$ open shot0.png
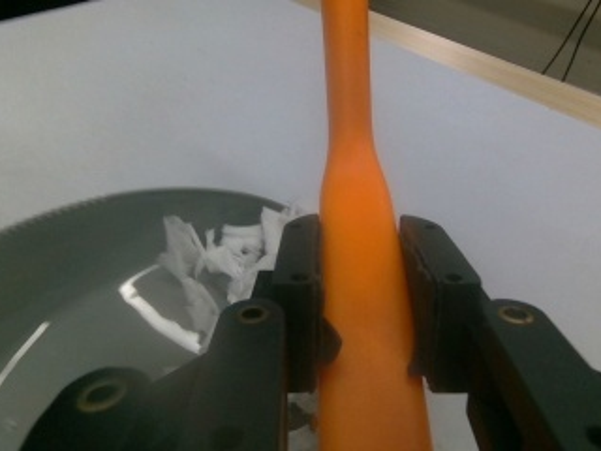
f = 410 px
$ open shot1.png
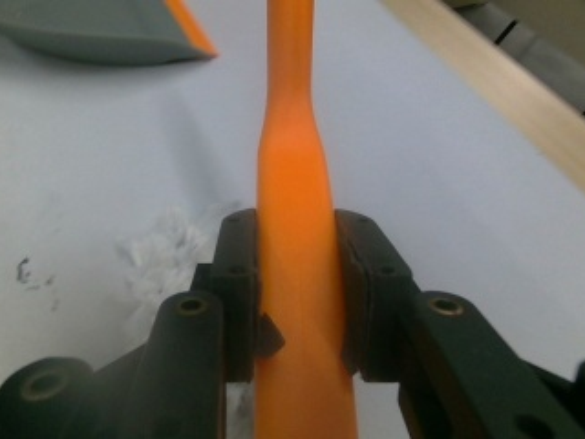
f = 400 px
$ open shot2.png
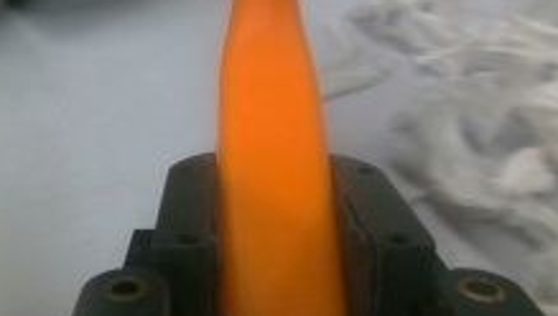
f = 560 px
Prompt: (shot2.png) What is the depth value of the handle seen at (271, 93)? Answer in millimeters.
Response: 96 mm.

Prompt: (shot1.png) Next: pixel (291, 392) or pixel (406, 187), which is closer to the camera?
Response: Pixel (291, 392).

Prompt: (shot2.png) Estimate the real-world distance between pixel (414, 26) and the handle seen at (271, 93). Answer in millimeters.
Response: 118 mm.

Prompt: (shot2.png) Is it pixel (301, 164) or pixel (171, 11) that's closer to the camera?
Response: Pixel (301, 164).

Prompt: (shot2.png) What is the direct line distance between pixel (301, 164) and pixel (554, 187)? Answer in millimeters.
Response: 95 mm.

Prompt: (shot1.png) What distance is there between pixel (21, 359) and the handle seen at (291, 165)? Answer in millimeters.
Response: 135 mm.

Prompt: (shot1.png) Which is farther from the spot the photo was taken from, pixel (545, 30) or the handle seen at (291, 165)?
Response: Pixel (545, 30).

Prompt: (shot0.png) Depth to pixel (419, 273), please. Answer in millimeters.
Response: 85 mm.

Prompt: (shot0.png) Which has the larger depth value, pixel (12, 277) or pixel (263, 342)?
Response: Pixel (12, 277).

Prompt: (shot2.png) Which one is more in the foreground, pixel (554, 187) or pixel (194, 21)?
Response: Pixel (554, 187).

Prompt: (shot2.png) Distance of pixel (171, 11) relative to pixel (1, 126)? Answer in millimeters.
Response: 89 mm.

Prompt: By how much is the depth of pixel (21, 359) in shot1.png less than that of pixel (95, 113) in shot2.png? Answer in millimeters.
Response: 71 mm.

